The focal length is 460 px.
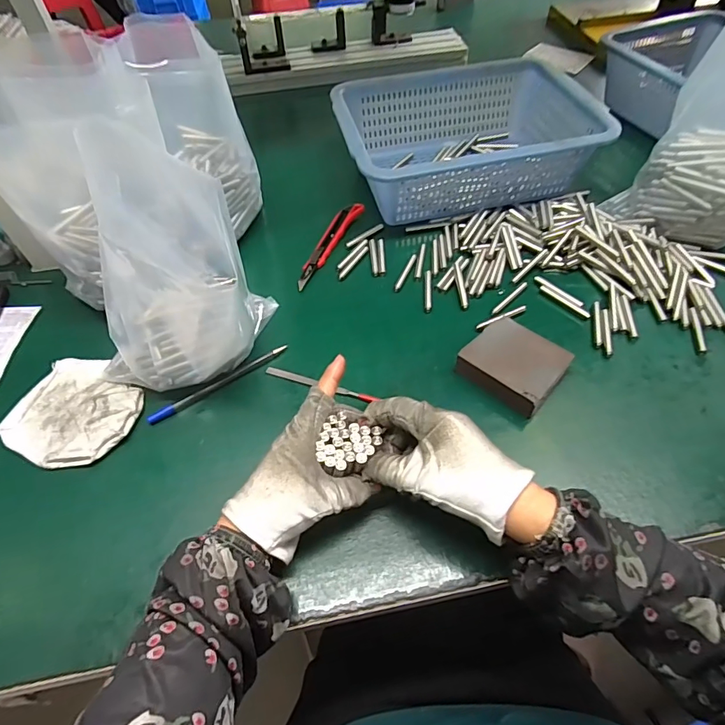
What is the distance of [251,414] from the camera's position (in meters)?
0.426

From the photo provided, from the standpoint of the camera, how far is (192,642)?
0.863 feet

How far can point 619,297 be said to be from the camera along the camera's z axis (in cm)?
48.9

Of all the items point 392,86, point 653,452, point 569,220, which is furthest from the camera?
point 392,86

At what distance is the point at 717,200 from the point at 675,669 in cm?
44.4

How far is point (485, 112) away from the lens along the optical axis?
26.60 inches

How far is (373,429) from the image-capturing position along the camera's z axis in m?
0.341

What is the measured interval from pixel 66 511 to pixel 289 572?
0.651ft

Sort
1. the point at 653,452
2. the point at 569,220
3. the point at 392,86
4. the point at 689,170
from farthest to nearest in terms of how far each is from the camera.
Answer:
1. the point at 392,86
2. the point at 569,220
3. the point at 689,170
4. the point at 653,452

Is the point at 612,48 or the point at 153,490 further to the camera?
the point at 612,48

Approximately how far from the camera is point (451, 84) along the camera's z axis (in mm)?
654

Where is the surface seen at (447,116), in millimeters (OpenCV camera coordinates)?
(123, -357, 669)

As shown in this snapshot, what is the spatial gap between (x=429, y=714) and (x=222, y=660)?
245 millimetres

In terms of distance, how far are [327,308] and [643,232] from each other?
0.368 metres

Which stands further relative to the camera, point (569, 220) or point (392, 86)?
point (392, 86)

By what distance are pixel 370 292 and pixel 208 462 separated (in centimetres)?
24.6

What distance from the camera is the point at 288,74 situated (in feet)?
2.722

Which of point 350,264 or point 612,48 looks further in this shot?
point 612,48

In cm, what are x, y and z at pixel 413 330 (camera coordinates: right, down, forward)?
(5.3, -3.3, 48.1)

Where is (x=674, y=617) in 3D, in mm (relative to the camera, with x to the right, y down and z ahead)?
(176, 143, 260)

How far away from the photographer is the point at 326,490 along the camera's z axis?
0.320 metres

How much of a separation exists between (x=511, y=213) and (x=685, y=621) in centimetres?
45.2

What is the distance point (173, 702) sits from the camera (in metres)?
0.244
